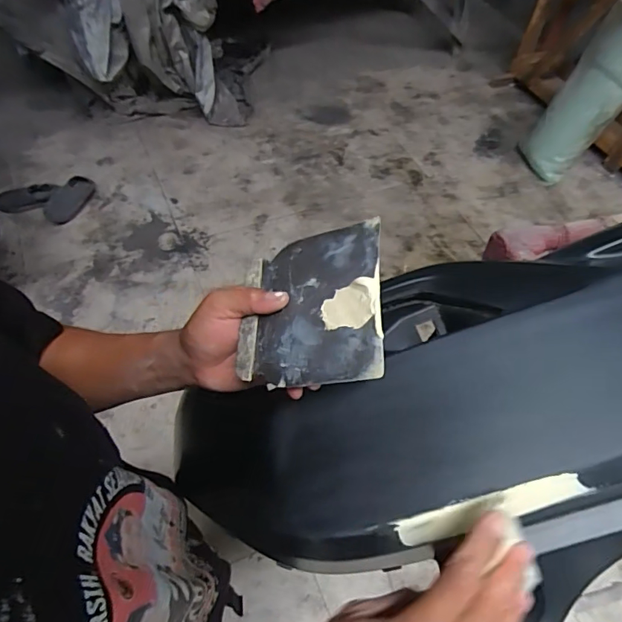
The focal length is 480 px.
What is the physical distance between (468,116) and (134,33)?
1.80 metres

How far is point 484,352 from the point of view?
34.5 cm

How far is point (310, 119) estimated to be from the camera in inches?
101.33

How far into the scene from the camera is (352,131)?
2519mm

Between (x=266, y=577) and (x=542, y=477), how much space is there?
46.88 inches

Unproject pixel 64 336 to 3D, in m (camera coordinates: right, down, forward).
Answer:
(-0.229, 0.023, 0.442)

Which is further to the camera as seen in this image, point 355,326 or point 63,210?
point 63,210

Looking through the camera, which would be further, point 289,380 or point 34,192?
point 34,192

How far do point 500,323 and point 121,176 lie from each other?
2.27 m

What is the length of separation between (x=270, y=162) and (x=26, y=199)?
1.09 meters

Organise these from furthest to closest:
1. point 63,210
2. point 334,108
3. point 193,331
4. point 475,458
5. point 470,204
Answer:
1. point 334,108
2. point 470,204
3. point 63,210
4. point 193,331
5. point 475,458

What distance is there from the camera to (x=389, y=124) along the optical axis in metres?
2.61

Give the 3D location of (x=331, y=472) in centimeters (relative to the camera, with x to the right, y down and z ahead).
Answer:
(1.5, 11.7, 34.6)

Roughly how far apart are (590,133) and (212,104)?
1.86 meters

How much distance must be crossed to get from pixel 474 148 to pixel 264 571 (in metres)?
2.18

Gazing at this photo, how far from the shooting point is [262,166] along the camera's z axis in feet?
7.66

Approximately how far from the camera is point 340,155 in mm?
2406

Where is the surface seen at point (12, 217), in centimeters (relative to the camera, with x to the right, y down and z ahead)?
(-124.3, -38.9, 198.9)

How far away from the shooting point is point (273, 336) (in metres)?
0.35

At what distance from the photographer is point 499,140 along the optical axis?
250.0 cm

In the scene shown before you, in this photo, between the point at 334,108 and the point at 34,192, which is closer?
the point at 34,192

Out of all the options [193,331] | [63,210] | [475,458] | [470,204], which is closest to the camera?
[475,458]

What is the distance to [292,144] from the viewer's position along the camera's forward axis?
250.5 centimetres
